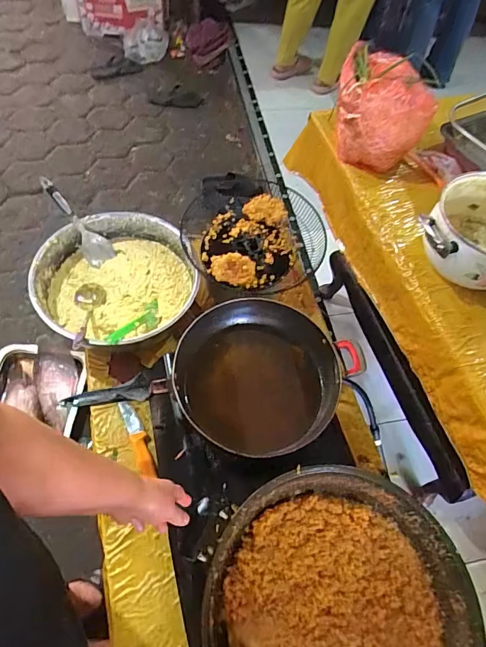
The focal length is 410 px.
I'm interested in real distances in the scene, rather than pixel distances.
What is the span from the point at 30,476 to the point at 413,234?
733mm

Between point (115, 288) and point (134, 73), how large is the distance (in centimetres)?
160.4

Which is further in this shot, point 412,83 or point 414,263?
point 412,83

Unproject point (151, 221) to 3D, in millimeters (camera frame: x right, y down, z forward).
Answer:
(-237, -264, 1070)

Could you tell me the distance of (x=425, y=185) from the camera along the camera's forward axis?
850 millimetres

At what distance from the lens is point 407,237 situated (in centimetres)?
79.5

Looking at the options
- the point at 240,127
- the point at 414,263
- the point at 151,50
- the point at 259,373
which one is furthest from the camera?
the point at 151,50

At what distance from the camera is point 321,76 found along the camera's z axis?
80.44 inches

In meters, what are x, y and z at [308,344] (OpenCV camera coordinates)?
(0.141, 0.045, 0.891)

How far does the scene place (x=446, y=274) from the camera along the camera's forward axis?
2.350 ft

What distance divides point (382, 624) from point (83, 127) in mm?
2159

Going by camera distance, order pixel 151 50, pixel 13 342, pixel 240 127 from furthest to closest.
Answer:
pixel 151 50
pixel 240 127
pixel 13 342

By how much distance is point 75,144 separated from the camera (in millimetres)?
1890

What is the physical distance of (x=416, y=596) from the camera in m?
0.651

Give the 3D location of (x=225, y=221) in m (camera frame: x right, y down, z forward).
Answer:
(-0.045, -0.261, 1.064)

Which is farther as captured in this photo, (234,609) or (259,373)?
(259,373)

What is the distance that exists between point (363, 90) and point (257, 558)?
87.0 centimetres

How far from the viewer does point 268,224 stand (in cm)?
106.2

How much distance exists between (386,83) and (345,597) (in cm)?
92.6

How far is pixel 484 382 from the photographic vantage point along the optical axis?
64.9cm

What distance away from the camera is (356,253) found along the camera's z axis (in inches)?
36.30

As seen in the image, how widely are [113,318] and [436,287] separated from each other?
69.5cm
